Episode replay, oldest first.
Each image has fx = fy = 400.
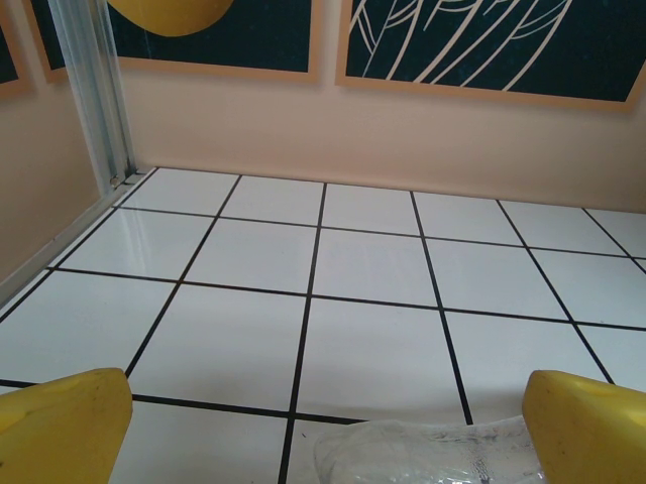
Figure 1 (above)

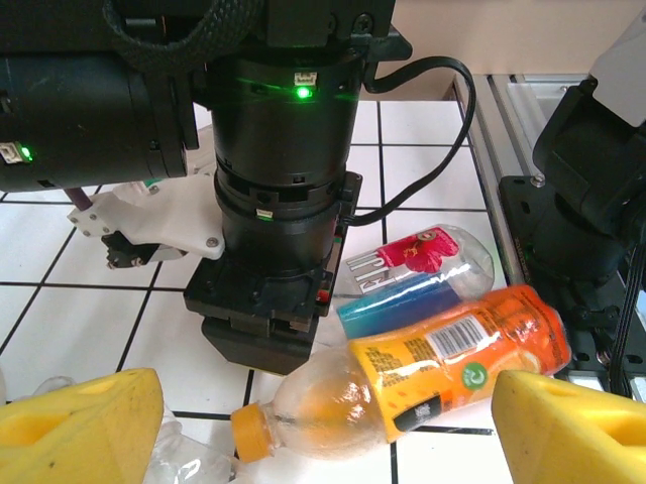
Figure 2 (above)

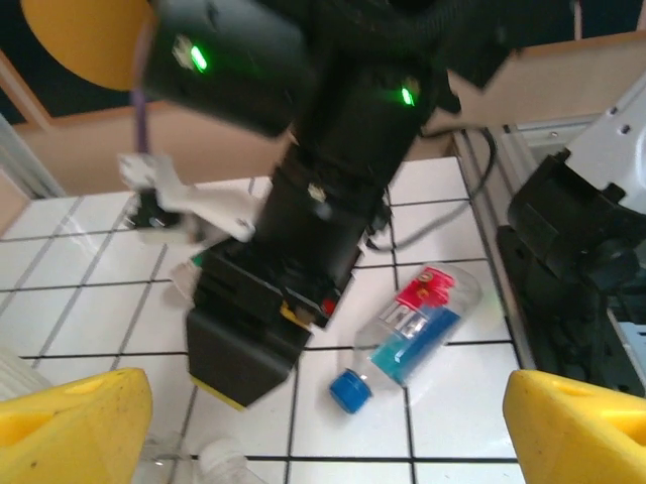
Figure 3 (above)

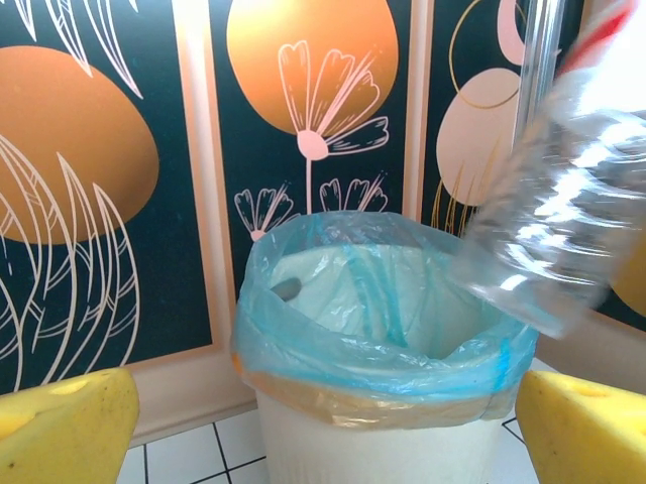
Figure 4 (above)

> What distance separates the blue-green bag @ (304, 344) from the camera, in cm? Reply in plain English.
Around 27.4 centimetres.
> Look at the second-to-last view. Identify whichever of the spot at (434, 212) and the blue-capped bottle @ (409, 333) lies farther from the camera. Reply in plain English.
It would be the spot at (434, 212).
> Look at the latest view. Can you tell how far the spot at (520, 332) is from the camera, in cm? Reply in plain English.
The depth is 29.8 centimetres.
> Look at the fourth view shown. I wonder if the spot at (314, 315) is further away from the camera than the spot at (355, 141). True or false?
false
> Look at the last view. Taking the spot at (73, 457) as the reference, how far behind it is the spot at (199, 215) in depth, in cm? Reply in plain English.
49.3 centimetres farther.
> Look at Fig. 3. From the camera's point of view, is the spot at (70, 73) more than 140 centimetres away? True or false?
false
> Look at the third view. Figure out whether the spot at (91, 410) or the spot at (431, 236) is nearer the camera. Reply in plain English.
Looks like the spot at (91, 410).
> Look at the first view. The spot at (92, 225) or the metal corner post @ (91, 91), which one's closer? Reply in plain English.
The spot at (92, 225), by the look of it.
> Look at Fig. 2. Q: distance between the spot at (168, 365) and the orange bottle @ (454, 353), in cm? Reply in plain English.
Around 20.4 centimetres, point to point.
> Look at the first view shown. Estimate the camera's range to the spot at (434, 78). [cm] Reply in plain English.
About 43.5 centimetres.
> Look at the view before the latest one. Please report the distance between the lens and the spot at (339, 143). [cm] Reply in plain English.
The camera is 17.4 centimetres from the spot at (339, 143).
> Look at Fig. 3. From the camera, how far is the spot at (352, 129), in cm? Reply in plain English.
17.1 centimetres from the camera.
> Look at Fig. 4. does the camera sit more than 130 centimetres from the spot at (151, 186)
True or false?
false
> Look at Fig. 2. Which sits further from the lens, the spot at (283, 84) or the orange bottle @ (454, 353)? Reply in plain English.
That's the orange bottle @ (454, 353).
